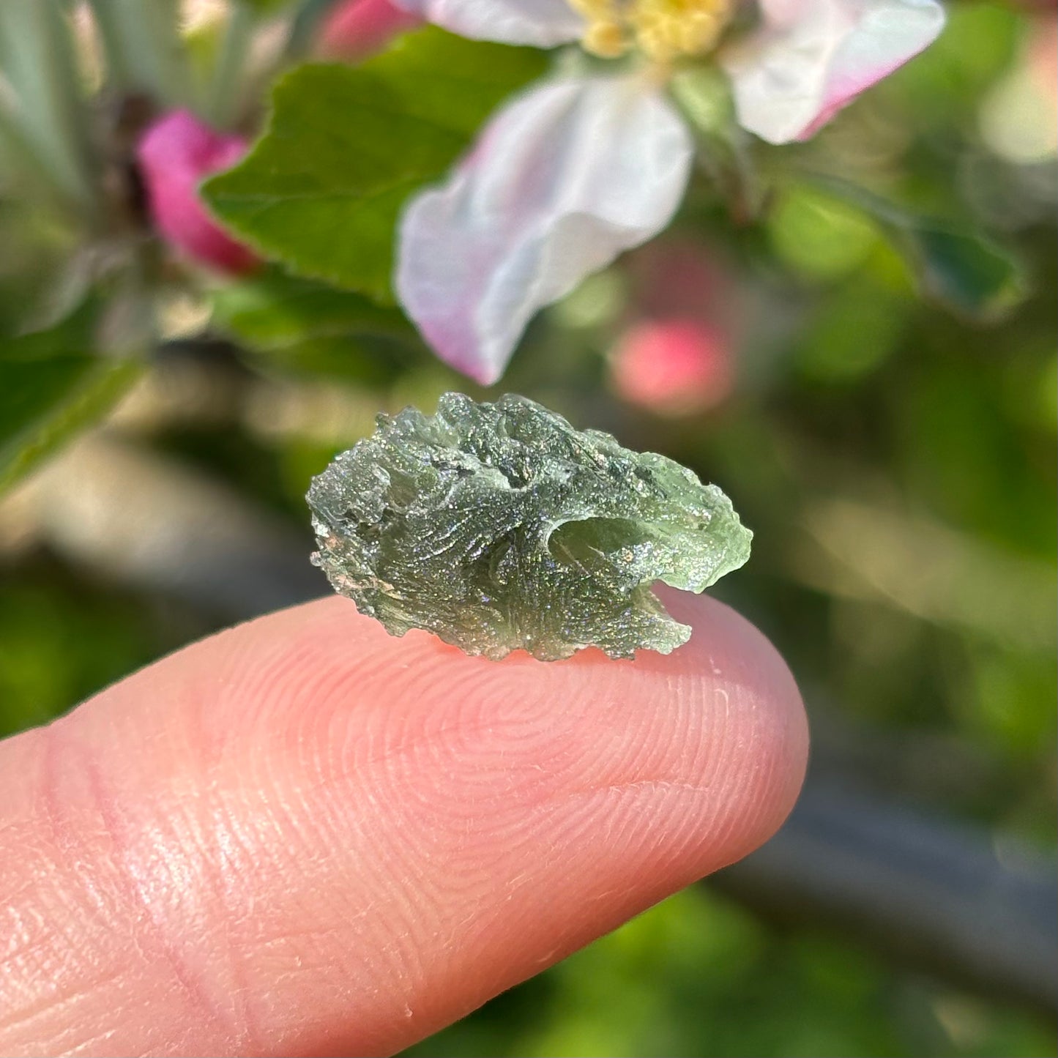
Measured from the camera, the green leaf at <362, 151> is 0.092 metres away.
Seen from the camera, the pink flower bud at <179, 187> lies at a depth of 0.096 metres.
The range from the camera to the white petal at <537, 213> is 0.090 metres.
Measured point to point, the white petal at <537, 213> and the pink flower bud at <179, 187> are 0.021 metres apart.
